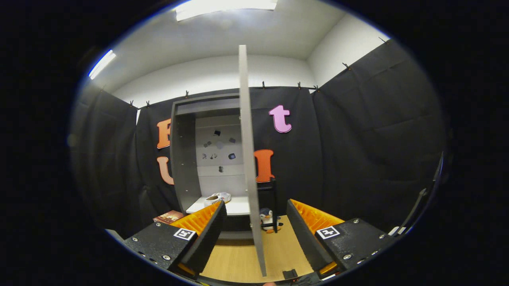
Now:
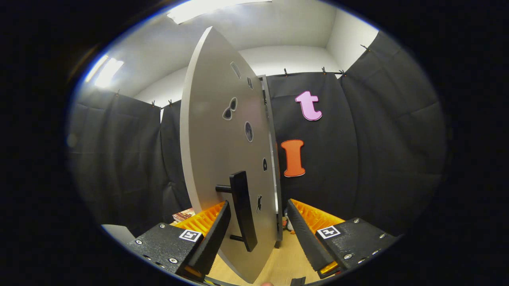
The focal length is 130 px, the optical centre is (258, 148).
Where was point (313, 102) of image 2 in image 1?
[285, 116]
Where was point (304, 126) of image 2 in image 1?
[275, 137]
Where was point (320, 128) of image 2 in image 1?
[289, 140]
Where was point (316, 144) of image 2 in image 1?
[285, 154]
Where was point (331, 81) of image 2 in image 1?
[304, 96]
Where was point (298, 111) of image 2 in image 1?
[270, 123]
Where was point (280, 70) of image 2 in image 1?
[259, 82]
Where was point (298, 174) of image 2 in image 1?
[267, 181]
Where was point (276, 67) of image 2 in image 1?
[256, 78]
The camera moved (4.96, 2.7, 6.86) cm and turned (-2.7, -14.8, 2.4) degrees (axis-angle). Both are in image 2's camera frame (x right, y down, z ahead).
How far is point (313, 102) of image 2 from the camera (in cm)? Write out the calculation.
Same point in image 1: (285, 116)
Lens distortion: too large to triangulate
Depth by eye ≈ 85.5 cm
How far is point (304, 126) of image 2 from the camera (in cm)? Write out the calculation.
Same point in image 1: (275, 137)
Lens distortion: small
With the camera's turn undone = (275, 137) rotated by (2.7, 14.8, -2.4) degrees = (311, 128)
Disparity in x = 311 − 304 = 7 px, too small to triangulate
Depth by eye ≈ 87.2 cm
